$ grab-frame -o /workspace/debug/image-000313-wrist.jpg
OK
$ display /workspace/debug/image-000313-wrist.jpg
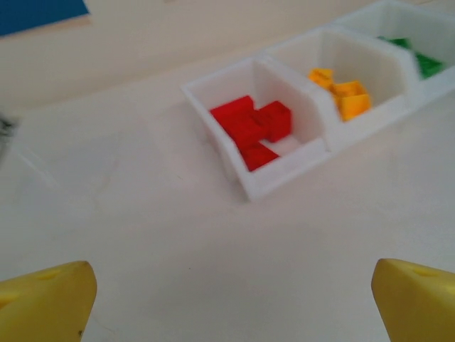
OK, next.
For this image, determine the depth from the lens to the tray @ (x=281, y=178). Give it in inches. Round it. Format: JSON {"answer_in": 11}
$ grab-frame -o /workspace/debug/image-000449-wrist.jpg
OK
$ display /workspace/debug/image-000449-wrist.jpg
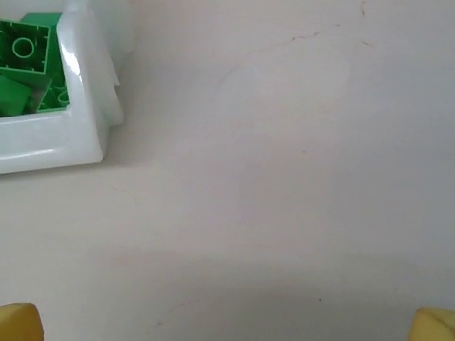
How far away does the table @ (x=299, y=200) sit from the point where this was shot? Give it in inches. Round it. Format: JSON {"answer_in": 8}
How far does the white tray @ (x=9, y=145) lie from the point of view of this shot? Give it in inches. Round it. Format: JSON {"answer_in": 8}
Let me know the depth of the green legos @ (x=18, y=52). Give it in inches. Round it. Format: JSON {"answer_in": 10}
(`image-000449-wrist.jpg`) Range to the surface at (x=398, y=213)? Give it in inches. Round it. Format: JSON {"answer_in": 7}
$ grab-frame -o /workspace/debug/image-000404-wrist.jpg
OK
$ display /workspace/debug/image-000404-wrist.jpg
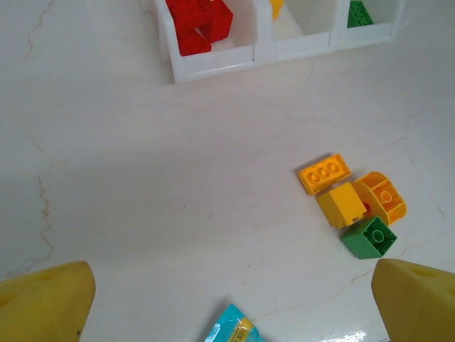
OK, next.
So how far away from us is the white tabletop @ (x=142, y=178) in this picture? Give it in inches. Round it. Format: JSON {"answer_in": 12}
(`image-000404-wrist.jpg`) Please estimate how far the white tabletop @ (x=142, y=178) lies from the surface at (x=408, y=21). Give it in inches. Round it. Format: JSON {"answer_in": 21}
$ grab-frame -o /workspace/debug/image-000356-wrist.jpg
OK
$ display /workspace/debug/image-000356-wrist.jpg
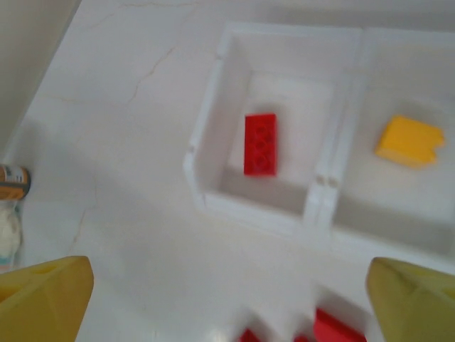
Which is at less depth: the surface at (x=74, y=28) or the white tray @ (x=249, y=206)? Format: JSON {"answer": "white tray @ (x=249, y=206)"}
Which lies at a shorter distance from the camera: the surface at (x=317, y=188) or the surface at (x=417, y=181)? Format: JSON {"answer": "surface at (x=317, y=188)"}
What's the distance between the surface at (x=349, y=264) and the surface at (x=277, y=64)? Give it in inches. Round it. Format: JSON {"answer_in": 8}
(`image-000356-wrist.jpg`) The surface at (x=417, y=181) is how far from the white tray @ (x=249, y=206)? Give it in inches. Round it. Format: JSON {"answer_in": 6}
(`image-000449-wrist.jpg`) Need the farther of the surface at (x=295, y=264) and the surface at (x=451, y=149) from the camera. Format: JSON {"answer": "surface at (x=451, y=149)"}
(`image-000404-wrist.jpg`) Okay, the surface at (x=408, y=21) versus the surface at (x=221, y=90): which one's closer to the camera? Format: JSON {"answer": "surface at (x=221, y=90)"}
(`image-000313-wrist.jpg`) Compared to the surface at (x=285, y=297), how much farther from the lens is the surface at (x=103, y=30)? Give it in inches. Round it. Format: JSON {"answer_in": 10}
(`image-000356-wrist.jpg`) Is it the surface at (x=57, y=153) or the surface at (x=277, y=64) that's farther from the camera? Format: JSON {"answer": "surface at (x=57, y=153)"}
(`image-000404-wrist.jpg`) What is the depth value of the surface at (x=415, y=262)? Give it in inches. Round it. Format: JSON {"answer_in": 13}
